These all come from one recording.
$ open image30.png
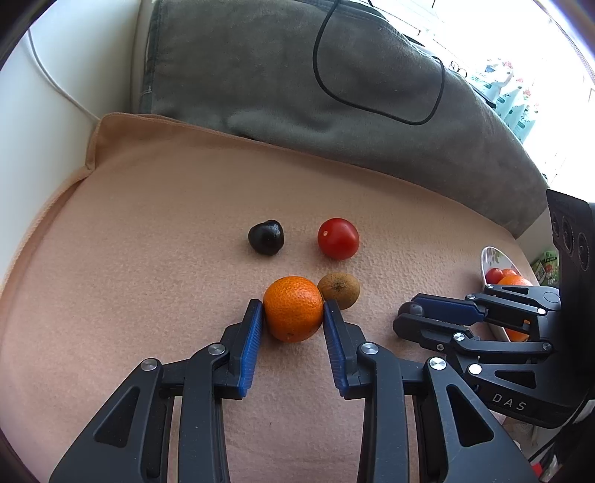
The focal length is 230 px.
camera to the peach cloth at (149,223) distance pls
15 cm from the camera.
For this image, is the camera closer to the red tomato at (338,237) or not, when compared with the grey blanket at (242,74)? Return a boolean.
True
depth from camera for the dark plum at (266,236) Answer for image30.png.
Close to 15 cm.
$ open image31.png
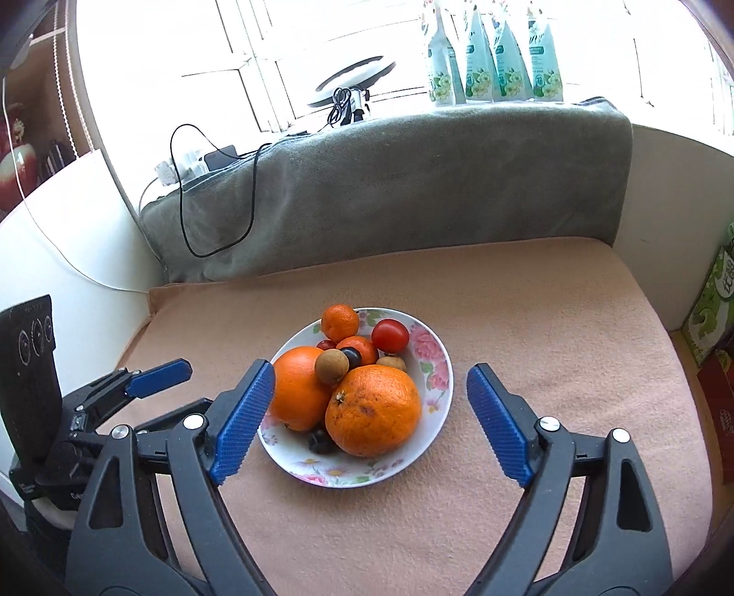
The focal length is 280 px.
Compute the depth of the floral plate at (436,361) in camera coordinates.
Its depth is about 23 cm.
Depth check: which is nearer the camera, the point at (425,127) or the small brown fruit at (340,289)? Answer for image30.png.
The small brown fruit at (340,289), it seems.
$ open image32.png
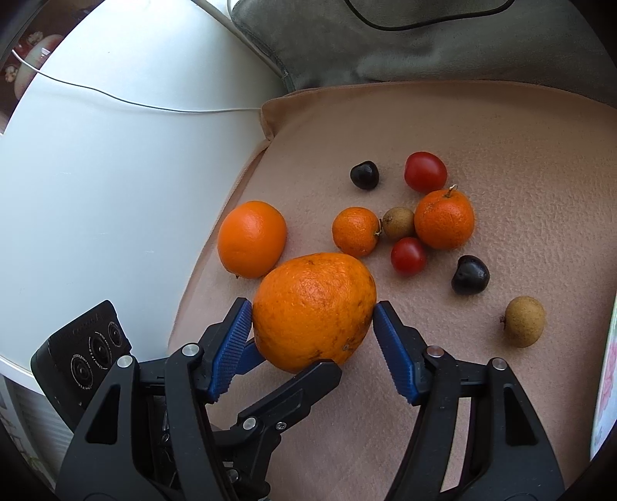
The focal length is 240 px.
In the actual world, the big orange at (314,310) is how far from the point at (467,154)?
That's roughly 17 cm.
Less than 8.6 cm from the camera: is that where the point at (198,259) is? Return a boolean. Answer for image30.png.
False
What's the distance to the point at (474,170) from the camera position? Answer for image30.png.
25 cm.
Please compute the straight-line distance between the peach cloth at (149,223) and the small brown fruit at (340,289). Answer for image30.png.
It comes to 14 cm.
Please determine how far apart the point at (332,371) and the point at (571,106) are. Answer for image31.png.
Around 38 cm.
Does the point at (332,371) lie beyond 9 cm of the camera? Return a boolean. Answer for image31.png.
True
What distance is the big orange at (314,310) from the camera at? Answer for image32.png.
Its depth is about 10 cm.
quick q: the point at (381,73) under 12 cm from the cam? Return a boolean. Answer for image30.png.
False
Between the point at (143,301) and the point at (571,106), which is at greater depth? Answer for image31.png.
It's the point at (143,301).
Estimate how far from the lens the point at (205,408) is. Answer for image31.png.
Roughly 13 cm from the viewpoint.
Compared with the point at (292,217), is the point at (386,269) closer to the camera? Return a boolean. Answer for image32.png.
True
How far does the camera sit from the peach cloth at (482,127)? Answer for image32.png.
I'd say 15 cm.
